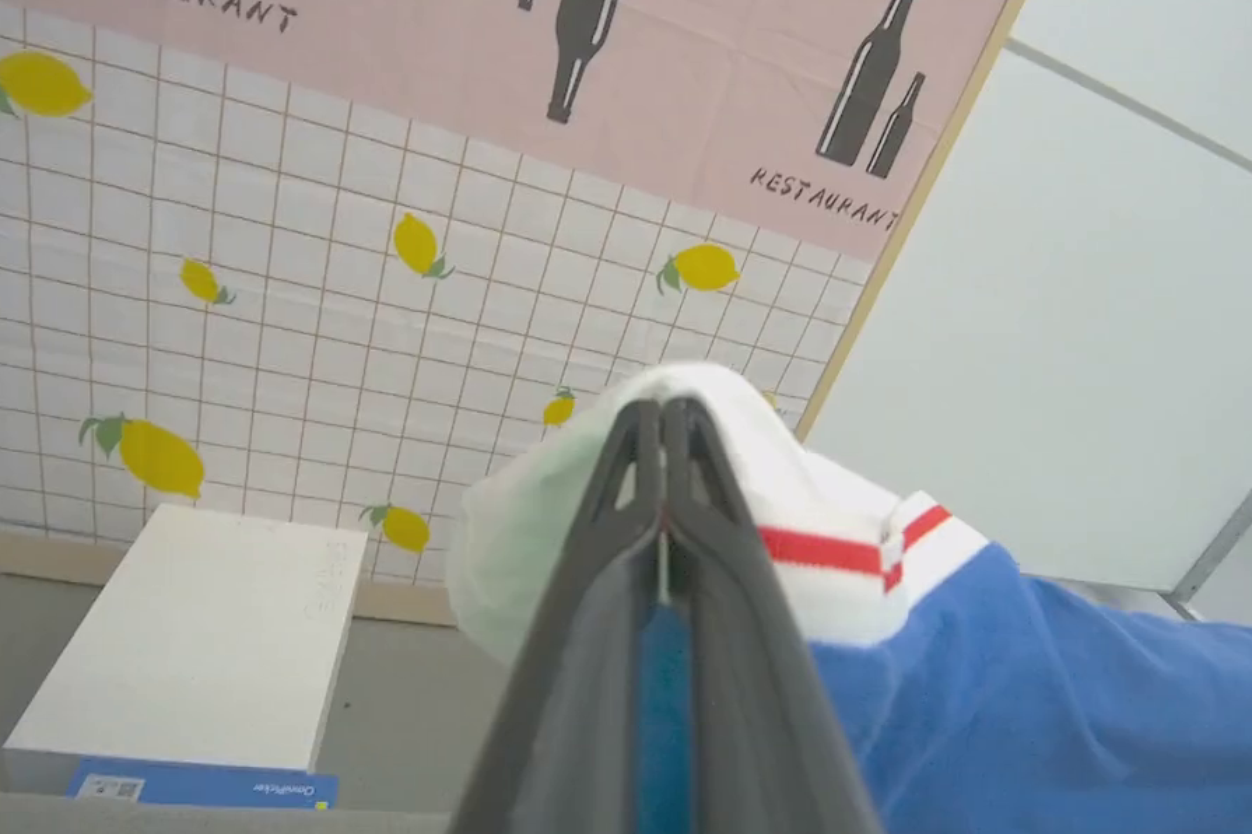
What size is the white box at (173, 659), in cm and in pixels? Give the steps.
True span ≈ 22.9 cm
Endpoints: (68, 644), (333, 682)
Span in the image = √((333 − 68)² + (682 − 644)²) = 268 px
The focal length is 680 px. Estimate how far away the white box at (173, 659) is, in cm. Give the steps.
Depth = focal length × true span / span in the image = 680 × 22.9 / 268 = 58.1 cm
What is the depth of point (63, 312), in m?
0.621
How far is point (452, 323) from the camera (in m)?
0.693
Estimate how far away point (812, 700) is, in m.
0.059
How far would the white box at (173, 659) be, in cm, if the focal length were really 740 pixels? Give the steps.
Depth = focal length × true span / span in the image = 740 × 22.9 / 268 = 63.2 cm
